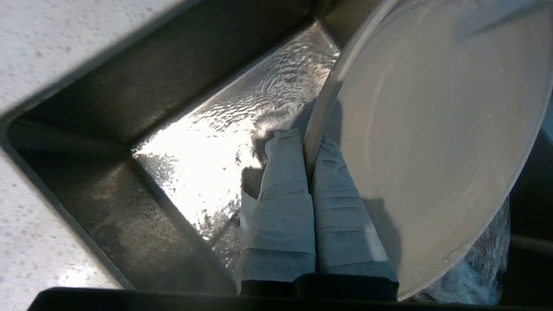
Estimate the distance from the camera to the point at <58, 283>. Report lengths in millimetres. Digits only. 201
